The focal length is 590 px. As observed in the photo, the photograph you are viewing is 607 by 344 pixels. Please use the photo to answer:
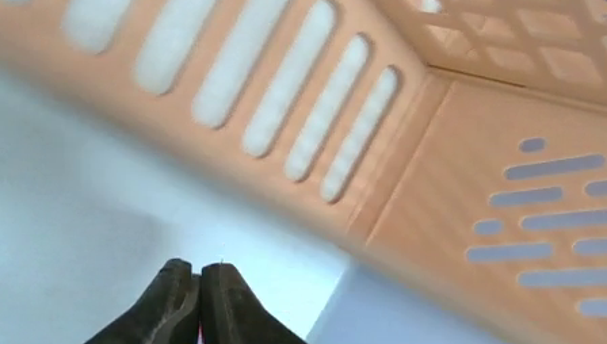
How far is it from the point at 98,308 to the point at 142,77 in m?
0.073

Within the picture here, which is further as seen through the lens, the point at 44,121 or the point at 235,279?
the point at 44,121

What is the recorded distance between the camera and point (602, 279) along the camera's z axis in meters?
0.198

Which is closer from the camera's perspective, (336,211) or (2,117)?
(2,117)

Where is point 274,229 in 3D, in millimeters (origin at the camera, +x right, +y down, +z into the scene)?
(-11, 22, 223)

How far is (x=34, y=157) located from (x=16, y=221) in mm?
18

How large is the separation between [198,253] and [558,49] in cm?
13.4

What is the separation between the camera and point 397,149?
0.246 m

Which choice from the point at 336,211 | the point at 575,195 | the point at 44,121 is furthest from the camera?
the point at 336,211

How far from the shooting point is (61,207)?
156mm

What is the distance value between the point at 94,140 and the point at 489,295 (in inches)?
5.68

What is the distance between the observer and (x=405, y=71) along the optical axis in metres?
0.241

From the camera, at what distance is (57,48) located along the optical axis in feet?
0.464

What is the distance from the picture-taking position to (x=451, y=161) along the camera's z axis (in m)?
0.239

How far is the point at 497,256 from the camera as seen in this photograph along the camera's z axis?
0.716 feet

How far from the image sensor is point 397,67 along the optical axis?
238mm

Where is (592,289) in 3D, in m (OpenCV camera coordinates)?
(0.090, 0.037, 0.199)

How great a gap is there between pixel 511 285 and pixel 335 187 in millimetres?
72

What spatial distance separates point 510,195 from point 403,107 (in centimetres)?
5.3

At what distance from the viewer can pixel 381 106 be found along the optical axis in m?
0.242

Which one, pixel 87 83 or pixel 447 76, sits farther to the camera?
pixel 447 76

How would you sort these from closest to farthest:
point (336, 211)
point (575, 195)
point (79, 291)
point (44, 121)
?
1. point (44, 121)
2. point (79, 291)
3. point (575, 195)
4. point (336, 211)

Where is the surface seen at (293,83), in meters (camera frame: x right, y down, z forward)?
(-0.004, -0.030, 0.204)
